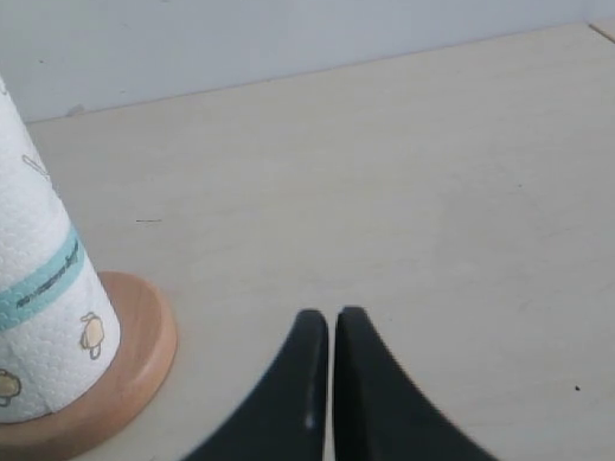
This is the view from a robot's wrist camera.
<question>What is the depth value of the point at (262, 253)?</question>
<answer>42.5 cm</answer>
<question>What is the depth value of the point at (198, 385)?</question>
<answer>33.9 cm</answer>
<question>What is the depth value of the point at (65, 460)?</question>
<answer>31.4 cm</answer>
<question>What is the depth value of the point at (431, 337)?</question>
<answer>33.7 cm</answer>
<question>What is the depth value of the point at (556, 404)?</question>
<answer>29.1 cm</answer>
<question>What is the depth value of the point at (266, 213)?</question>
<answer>46.3 cm</answer>
